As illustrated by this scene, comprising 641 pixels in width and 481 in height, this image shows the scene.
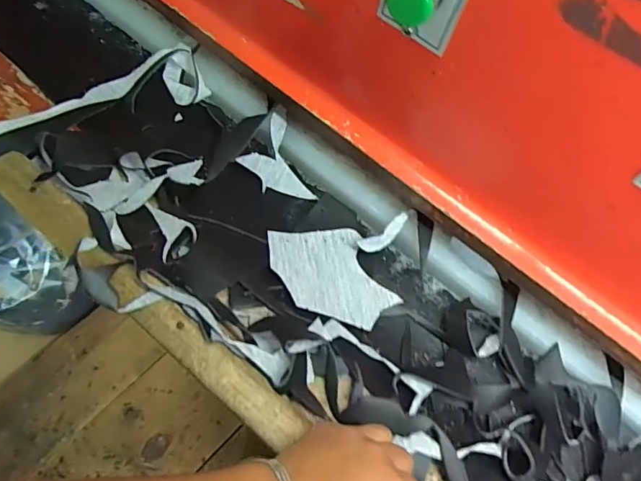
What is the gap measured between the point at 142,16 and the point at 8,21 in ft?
0.64

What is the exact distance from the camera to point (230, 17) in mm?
477

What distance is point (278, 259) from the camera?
465mm

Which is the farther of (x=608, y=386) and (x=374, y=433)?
(x=608, y=386)

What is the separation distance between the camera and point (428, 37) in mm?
330

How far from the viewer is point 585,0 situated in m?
0.25

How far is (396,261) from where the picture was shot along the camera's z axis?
0.50 metres

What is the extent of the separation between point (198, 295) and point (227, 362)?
0.230 feet

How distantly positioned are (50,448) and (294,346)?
3.330 ft

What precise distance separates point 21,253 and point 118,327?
34.3 cm

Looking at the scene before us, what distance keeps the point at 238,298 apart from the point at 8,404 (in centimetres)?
98.4

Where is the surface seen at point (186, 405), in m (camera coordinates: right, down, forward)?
(-0.348, 0.425, 1.222)

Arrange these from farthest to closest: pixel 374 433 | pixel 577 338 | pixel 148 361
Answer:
pixel 148 361 > pixel 577 338 > pixel 374 433

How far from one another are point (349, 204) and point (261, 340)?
0.601ft

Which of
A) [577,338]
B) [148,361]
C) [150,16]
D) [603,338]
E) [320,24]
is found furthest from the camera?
[148,361]

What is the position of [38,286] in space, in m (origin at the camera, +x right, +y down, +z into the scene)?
(-0.656, 0.107, 1.067)

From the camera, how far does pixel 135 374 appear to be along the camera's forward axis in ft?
4.01

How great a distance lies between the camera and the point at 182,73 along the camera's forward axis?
53.1 centimetres

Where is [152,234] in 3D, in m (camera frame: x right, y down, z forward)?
(-0.163, -0.006, 0.445)

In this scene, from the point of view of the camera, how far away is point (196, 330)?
39.4 centimetres

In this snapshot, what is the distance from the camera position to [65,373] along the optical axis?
116.7 centimetres

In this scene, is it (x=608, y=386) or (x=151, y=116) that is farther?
(x=151, y=116)

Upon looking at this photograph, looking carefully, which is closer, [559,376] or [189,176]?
[559,376]
